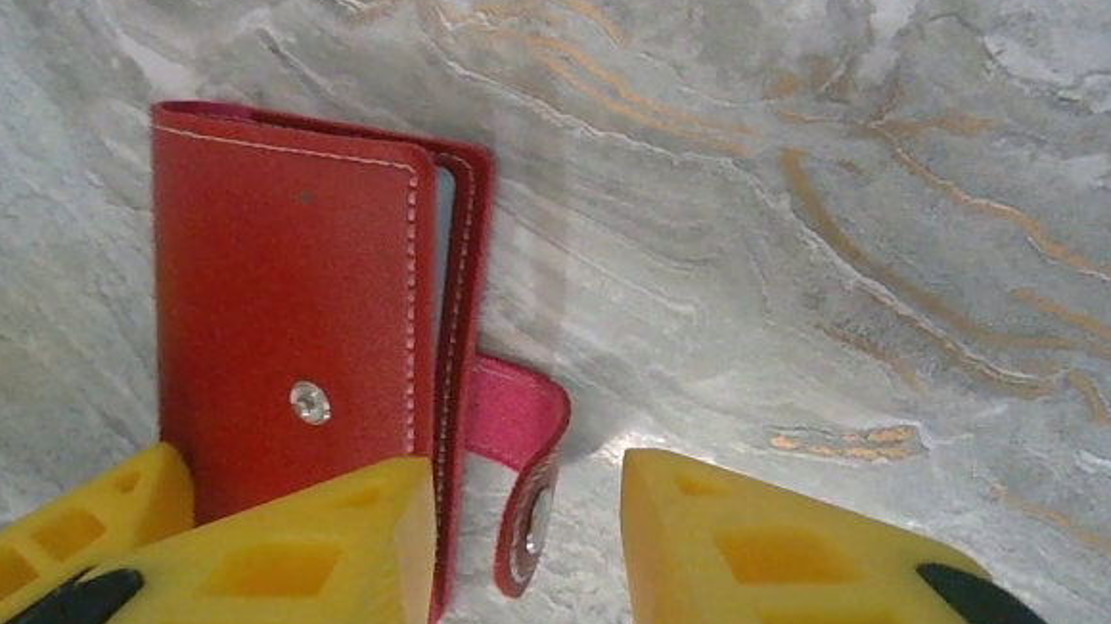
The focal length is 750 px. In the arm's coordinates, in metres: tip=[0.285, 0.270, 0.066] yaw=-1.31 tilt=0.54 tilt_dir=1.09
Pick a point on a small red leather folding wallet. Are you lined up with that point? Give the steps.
Small red leather folding wallet: pixel (286, 322)
Spot straight below the gripper: (634, 373)
Offset right in the picture ≈ -0.058 m
Offset up in the picture ≈ 0.010 m
Picture right, in the arm's axes = (cos(yaw), sin(yaw)) = (cos(-1.31), sin(-1.31)) = (0.258, -0.966)
Picture up, in the arm's axes = (-sin(yaw), cos(yaw)) = (0.966, 0.258)
Move = offset right × picture right + offset up × picture up = -0.058 × (0.258, -0.966) + 0.010 × (0.966, 0.258) = (-0.005, 0.059) m
New position = tip + move = (0.285, 0.270) + (-0.005, 0.059) = (0.280, 0.329) m
Distance to move = √((-0.005)² + 0.059²) = 0.059 m
Lined up (within 0.02 m)? 0.059 ≥ 0.02, so no
